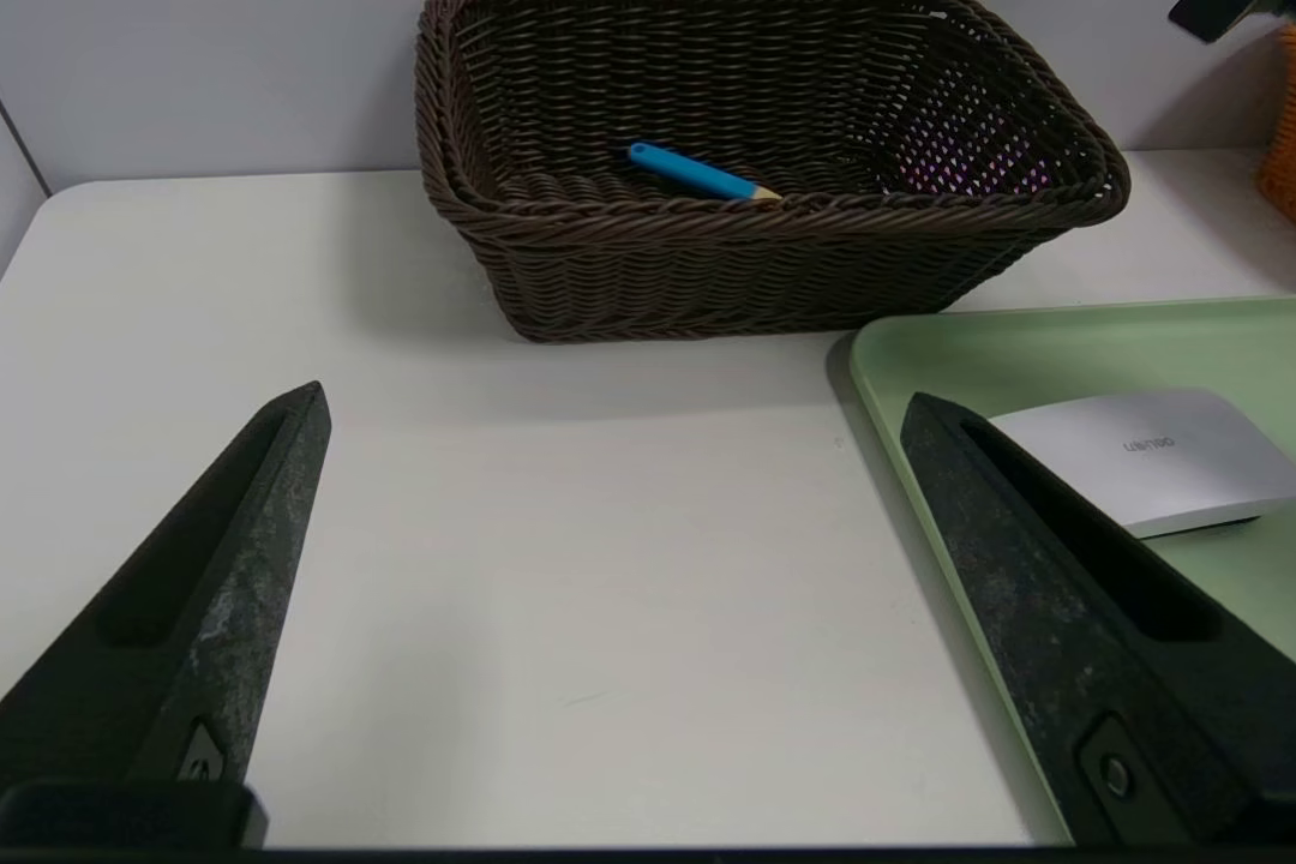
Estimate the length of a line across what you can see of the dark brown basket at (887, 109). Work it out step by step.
Physical size: about 29.0 cm
Opposite edges: (424, 171), (1126, 171)
Apparent size = 1126 - 424 = 702 px
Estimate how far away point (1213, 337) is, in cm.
39.9
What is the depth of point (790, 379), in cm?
37.5
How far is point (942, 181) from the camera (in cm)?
41.6
